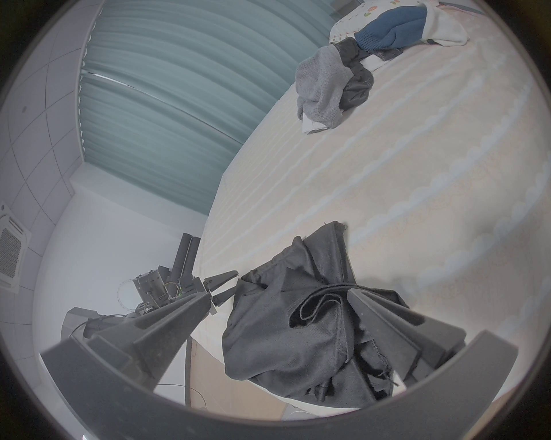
The range offset of the spot at pixel 186,213 beyond the spot at pixel 384,163 is 2.21m.
The distance from the camera to the spot at pixel 165,197 is 2.14m.
From the viewpoint of this photo, the spot at pixel 245,116 is 1.24m away.
The vector from the spot at pixel 201,175 to the spot at pixel 186,213 has a length of 0.92m.
Between the spot at pixel 201,175 and the spot at pixel 326,169, the greater distance from the camera belongs to the spot at pixel 201,175.
Relative to the camera, the spot at pixel 253,155 sits at a depth of 0.76m.
